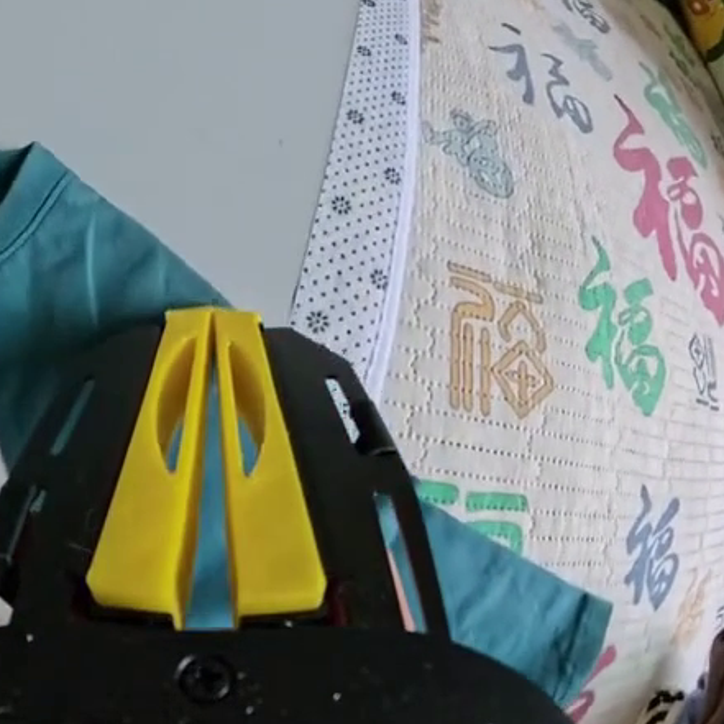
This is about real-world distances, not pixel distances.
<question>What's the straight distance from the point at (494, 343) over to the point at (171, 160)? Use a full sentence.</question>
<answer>As the crow flies, the point at (494, 343) to the point at (171, 160) is 22.8 cm.</answer>
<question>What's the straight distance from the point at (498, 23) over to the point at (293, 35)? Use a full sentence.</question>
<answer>As the crow flies, the point at (498, 23) to the point at (293, 35) is 29.0 cm.</answer>
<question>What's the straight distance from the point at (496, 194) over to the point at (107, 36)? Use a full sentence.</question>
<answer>As the crow flies, the point at (496, 194) to the point at (107, 36) is 30.0 cm.</answer>
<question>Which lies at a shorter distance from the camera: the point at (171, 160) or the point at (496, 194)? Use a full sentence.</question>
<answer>Looking at the point at (171, 160) and the point at (496, 194), what sits nearer the lens is the point at (171, 160).</answer>
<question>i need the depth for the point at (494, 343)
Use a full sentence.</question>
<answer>Looking through the camera, the point at (494, 343) is about 30.6 cm away.</answer>
